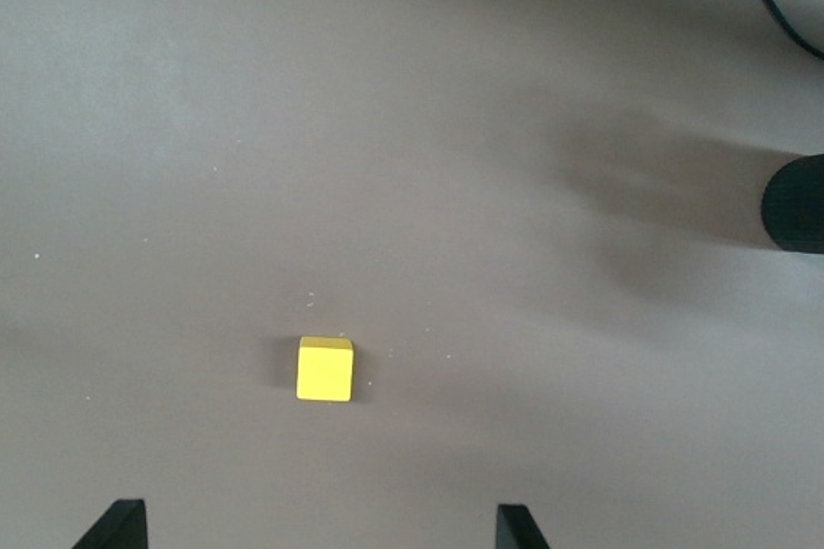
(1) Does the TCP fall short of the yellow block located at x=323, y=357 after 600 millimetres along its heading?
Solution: no
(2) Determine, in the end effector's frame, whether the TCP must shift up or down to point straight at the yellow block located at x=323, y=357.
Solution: Down
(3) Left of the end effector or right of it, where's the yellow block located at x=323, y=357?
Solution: Left!
